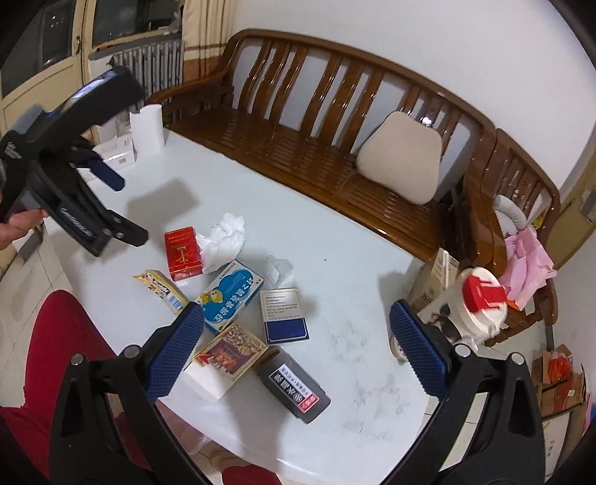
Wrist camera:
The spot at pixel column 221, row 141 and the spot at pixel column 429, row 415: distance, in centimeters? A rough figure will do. Approximately 125 cm.
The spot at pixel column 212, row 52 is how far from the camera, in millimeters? Approximately 1006 mm.
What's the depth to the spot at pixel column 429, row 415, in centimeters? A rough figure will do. Approximately 26 cm.
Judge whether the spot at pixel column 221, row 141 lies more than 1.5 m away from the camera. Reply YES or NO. NO.
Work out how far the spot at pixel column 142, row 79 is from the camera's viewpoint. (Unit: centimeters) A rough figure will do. Approximately 79 cm.
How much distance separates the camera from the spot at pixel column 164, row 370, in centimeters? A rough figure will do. Approximately 7 cm.
